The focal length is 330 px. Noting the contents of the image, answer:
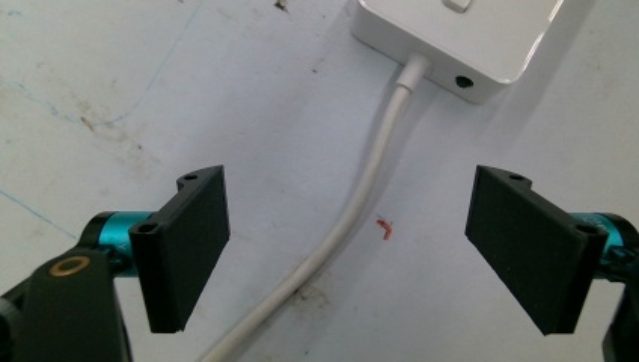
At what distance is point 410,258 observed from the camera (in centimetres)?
17.3

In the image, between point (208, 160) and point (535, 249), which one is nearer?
point (535, 249)

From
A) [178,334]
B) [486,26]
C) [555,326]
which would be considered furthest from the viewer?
[178,334]

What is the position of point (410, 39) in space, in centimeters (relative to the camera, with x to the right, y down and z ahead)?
(4.3, -6.7, 15.5)

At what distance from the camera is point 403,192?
175 millimetres

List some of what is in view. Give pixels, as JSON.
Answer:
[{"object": "white cord", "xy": [362, 196]}]

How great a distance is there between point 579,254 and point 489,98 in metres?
0.12

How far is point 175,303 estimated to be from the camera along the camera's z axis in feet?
0.24

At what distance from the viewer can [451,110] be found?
0.18 m

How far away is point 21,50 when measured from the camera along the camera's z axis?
18.6 cm

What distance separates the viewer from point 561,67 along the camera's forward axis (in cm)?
17.8

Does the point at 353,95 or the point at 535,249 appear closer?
the point at 535,249

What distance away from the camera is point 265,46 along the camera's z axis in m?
0.18

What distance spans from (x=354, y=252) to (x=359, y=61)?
0.343 feet

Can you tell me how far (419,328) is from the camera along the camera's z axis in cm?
17.0

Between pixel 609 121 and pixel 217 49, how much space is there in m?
0.22

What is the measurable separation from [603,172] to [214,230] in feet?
0.65

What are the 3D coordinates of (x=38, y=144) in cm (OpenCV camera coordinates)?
(-15.7, -2.1, 18.1)
